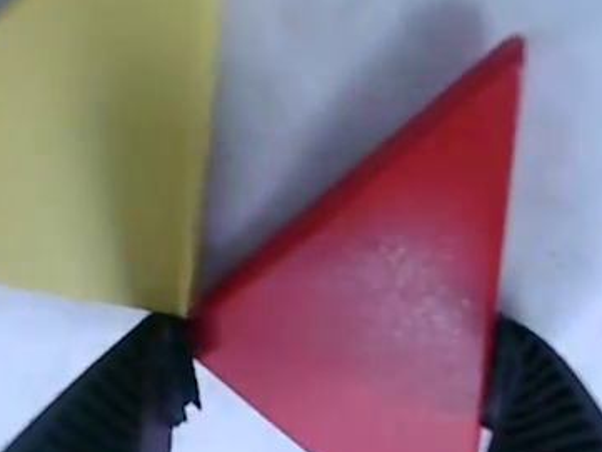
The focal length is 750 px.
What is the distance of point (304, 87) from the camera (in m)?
0.097

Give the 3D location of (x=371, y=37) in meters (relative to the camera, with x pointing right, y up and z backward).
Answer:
(0.009, 0.023, -0.092)

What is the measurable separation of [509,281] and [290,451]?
0.051m

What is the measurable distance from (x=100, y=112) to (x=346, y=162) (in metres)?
0.034

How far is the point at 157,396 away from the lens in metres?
0.106

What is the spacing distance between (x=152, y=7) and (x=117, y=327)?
0.178 feet

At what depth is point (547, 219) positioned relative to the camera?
10.0 cm

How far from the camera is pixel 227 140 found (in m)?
0.103

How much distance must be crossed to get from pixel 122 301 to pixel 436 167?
0.054m

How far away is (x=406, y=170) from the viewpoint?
0.099m

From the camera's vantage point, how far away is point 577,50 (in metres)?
0.088

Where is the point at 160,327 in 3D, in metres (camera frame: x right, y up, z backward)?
(-0.022, -0.016, -0.116)

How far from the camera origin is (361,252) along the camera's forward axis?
107 mm

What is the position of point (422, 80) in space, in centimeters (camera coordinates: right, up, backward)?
(1.5, 1.8, -9.4)

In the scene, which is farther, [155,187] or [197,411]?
[197,411]

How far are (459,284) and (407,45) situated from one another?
36 mm

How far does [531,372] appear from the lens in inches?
4.19

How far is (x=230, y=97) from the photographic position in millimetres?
100

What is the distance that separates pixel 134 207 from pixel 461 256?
4.7 cm

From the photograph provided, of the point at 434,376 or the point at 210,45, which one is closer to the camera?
the point at 210,45
